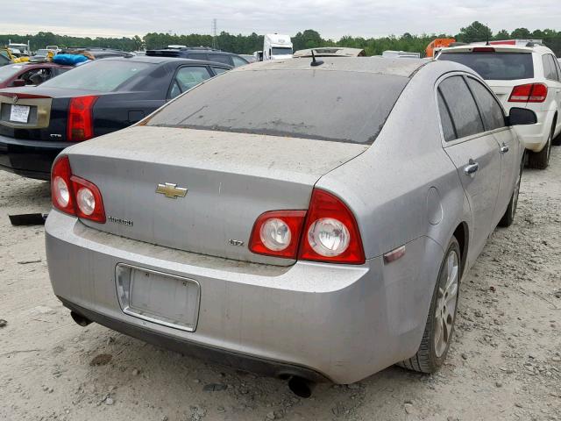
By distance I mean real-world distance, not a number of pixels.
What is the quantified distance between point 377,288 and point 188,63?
17.0 feet

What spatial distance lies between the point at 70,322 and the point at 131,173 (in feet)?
4.69

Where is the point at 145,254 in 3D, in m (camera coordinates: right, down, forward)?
(-0.55, 0.18, 2.23)

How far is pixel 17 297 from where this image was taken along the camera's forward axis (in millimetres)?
3623

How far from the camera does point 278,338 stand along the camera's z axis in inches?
78.2

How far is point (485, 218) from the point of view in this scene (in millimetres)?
3426

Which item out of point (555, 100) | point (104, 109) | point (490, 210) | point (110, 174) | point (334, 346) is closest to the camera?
point (334, 346)

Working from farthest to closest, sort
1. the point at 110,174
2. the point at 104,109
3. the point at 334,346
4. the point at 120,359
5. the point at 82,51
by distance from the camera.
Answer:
the point at 82,51, the point at 104,109, the point at 120,359, the point at 110,174, the point at 334,346

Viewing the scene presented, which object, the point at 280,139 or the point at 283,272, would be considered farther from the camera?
the point at 280,139

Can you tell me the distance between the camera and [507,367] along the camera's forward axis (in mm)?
2854

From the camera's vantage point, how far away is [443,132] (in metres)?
2.78

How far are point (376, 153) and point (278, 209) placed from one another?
528 mm

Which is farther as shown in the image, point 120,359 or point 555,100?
point 555,100

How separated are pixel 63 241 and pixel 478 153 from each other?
7.50ft

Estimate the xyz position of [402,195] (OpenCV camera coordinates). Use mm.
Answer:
(490, -62, 2195)

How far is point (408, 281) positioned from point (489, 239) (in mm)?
2985

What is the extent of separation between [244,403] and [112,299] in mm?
787

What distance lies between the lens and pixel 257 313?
1.99 m

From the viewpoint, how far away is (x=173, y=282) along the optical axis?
2.15 m

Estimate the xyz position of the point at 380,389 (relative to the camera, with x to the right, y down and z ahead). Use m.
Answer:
(0.49, 0.87, 2.66)

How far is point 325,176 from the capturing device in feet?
6.59

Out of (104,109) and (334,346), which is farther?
(104,109)

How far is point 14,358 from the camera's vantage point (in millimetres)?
2891
